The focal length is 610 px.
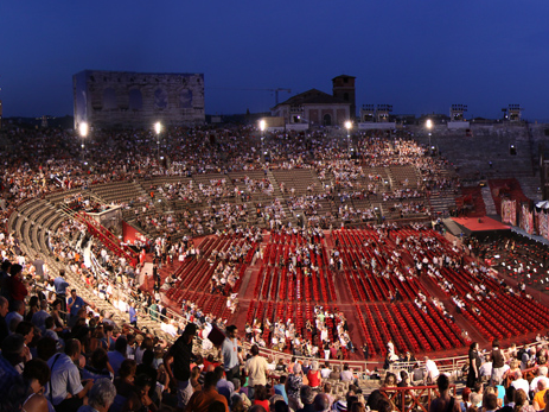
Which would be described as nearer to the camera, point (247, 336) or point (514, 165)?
point (247, 336)

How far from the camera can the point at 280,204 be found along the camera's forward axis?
1436 inches

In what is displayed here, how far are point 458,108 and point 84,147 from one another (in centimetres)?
3324

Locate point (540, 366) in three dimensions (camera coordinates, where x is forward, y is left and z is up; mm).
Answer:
(7883, -3660, -2235)

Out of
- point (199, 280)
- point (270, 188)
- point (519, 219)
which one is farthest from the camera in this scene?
point (270, 188)

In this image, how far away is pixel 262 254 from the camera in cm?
2635

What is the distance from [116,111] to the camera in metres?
50.2

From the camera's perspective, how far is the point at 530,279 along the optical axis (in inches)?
861

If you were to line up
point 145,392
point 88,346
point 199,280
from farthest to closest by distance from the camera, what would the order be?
point 199,280 > point 88,346 > point 145,392

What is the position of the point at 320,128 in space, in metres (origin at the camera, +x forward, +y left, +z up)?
(51.84, -3.97, 6.53)

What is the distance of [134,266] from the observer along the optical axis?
899 inches

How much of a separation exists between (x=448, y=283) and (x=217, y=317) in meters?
8.60

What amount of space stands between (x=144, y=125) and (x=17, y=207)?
26.4 m

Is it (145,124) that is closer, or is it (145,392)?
(145,392)

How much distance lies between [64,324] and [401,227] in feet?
88.5

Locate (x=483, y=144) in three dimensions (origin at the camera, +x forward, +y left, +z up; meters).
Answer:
(48.19, -17.15, 5.16)

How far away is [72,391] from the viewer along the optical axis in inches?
226

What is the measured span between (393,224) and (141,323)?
22893mm

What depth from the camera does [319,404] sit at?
547 centimetres

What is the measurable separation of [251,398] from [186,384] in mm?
780

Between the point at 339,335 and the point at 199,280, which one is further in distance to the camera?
the point at 199,280

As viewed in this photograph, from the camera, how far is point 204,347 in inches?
487

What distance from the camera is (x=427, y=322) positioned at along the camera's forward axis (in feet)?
57.6
